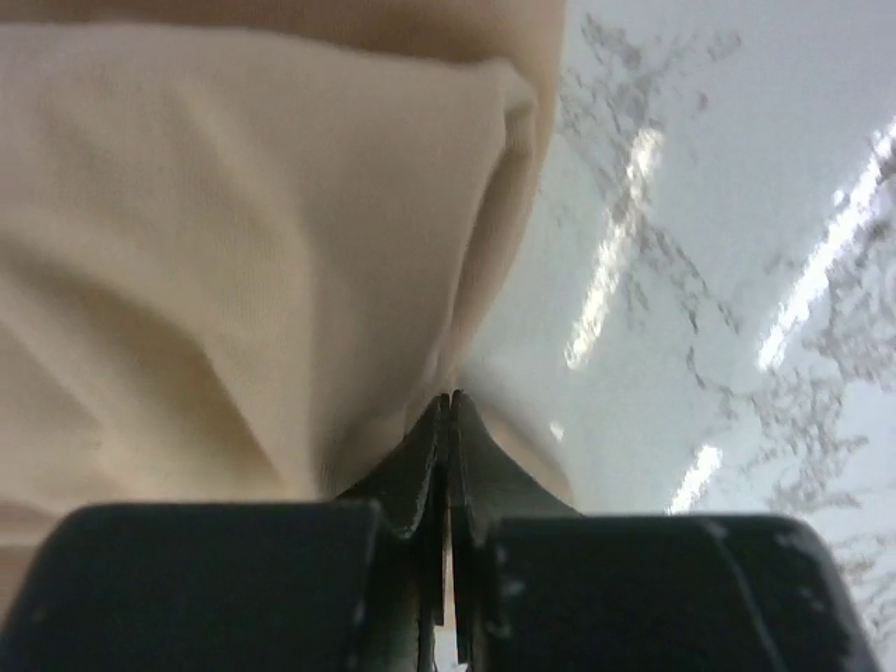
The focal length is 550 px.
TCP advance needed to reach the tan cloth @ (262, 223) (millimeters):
21
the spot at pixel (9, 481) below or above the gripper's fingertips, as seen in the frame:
below
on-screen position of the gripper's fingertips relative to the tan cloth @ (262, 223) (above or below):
below
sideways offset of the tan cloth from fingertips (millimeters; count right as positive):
-43
